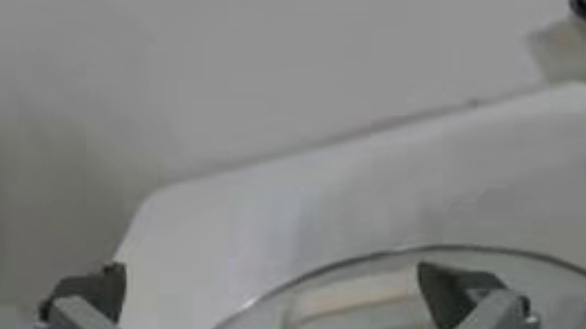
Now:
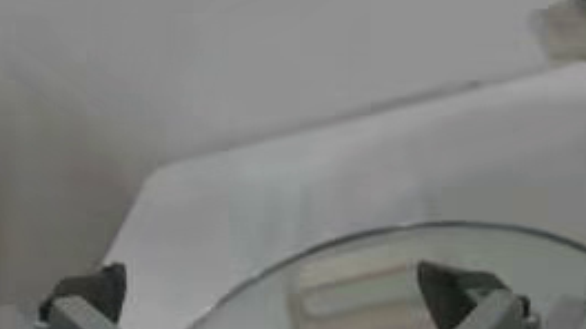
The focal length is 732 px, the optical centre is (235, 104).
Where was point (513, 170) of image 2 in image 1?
[514, 191]
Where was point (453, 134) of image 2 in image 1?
[453, 154]
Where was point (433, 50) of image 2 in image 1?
[432, 68]
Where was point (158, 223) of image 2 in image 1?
[155, 246]
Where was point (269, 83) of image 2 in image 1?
[267, 103]
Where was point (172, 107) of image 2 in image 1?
[169, 128]
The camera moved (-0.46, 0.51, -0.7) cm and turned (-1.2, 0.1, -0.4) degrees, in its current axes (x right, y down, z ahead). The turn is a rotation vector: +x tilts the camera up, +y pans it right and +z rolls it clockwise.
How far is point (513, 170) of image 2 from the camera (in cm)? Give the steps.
In image 1: (514, 191)
Lens distortion: small
With the camera's turn undone = (514, 191) rotated by (1.2, -0.1, 0.4) degrees = (511, 177)
Shift in y = 177 − 170 = 7 px, too small to triangulate
Depth ≈ 55.3 cm
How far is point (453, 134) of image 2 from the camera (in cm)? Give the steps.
In image 1: (453, 154)
Lens distortion: small
With the camera's turn undone = (453, 154) rotated by (1.2, -0.1, 0.4) degrees = (451, 140)
Shift in y = 140 − 134 = 6 px, too small to triangulate
Depth ≈ 64.6 cm
